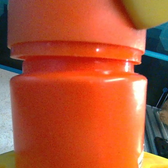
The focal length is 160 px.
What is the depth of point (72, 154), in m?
0.047
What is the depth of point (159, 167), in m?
0.065
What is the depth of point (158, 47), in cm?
57.0
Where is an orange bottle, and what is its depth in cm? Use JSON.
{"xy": [75, 123], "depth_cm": 4.5}
